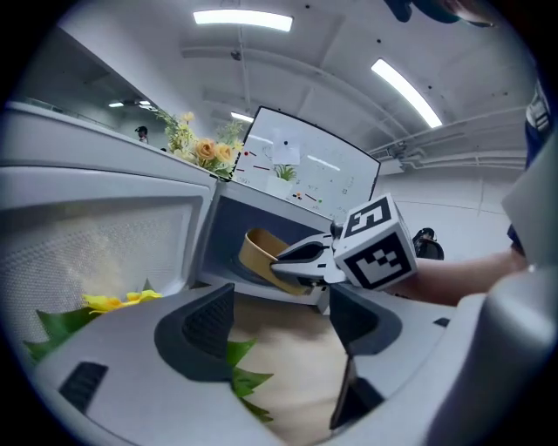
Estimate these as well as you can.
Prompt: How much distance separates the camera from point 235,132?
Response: Roughly 235 millimetres

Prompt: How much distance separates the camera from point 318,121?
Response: Roughly 2916 millimetres

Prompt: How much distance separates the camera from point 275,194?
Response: Roughly 336 millimetres

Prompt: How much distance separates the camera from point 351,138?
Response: Roughly 3009 millimetres

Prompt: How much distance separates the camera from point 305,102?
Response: Roughly 2402 millimetres

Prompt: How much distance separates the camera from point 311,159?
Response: Roughly 977 millimetres

